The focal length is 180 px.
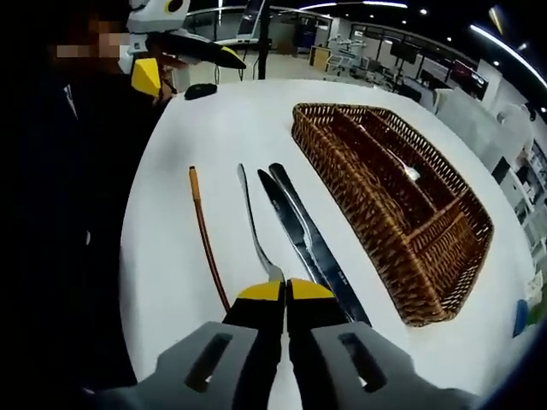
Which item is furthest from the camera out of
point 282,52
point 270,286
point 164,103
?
point 282,52

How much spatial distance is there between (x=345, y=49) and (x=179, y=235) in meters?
5.01

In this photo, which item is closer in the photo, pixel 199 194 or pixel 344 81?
pixel 199 194

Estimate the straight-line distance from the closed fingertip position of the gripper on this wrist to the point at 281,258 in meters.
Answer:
0.04

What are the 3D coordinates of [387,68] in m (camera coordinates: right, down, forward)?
(2.977, -3.742, 3.493)

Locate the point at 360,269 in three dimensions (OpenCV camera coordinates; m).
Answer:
(0.079, 0.072, 0.164)

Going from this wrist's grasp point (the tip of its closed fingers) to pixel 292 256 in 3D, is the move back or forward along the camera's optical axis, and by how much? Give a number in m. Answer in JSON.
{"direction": "forward", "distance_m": 0.042}

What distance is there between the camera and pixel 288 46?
4342mm

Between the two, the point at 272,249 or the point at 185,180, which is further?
the point at 185,180

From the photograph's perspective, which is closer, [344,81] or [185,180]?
[185,180]

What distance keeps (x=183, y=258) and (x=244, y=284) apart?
0.224 feet

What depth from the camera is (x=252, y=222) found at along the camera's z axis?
0.619ft

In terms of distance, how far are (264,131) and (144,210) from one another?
0.23 m

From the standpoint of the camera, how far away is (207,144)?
268 millimetres

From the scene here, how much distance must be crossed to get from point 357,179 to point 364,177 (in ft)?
0.27

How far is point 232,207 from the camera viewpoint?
0.647ft

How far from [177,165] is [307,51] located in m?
6.50

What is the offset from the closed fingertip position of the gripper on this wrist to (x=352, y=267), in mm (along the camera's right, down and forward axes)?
(59, 14, 37)

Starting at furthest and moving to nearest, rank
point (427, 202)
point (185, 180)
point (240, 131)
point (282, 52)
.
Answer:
point (282, 52) → point (240, 131) → point (185, 180) → point (427, 202)

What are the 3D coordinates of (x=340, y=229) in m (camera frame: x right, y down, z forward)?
(0.064, 0.034, 0.193)

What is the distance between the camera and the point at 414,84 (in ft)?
8.44

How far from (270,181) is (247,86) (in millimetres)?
424

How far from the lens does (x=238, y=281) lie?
14.8 cm

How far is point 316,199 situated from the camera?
21.6cm

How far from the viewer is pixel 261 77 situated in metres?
0.71

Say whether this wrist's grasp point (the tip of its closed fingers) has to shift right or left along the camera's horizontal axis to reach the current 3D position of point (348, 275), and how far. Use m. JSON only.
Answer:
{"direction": "right", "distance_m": 0.053}

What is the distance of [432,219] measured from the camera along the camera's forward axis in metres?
0.14
